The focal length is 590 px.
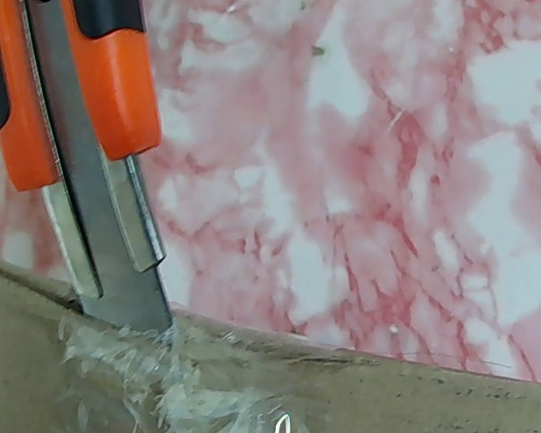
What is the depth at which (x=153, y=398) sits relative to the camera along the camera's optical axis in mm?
96

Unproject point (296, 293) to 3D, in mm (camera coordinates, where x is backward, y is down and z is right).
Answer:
(-257, 34, 11)

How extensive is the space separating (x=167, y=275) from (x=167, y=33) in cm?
14.0

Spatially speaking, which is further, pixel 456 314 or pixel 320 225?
pixel 320 225

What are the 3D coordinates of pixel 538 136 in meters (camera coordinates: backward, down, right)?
(-0.243, -0.036, 0.119)

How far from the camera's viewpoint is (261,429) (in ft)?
0.288

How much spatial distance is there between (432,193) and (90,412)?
0.190m

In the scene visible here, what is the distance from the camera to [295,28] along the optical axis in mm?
298

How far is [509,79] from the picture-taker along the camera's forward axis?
0.255 m

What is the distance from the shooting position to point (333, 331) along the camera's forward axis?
9.73 inches

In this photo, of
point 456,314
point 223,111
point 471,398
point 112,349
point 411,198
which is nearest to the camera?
point 471,398

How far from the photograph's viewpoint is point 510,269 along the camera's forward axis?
0.231 meters

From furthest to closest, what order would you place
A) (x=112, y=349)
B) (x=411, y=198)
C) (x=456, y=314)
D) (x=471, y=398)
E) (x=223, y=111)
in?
(x=223, y=111) → (x=411, y=198) → (x=456, y=314) → (x=112, y=349) → (x=471, y=398)

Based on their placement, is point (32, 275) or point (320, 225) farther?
point (320, 225)

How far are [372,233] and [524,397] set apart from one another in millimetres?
181

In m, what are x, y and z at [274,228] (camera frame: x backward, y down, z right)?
(-0.269, 0.006, 0.002)

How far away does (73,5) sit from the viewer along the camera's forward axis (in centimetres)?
8.6

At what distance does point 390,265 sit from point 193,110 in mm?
131

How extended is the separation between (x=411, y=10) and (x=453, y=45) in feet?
0.102

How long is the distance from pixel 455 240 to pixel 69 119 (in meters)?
0.187

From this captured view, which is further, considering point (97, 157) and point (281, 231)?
point (281, 231)

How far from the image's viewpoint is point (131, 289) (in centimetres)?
10.0

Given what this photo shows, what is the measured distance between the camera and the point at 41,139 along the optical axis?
0.310ft
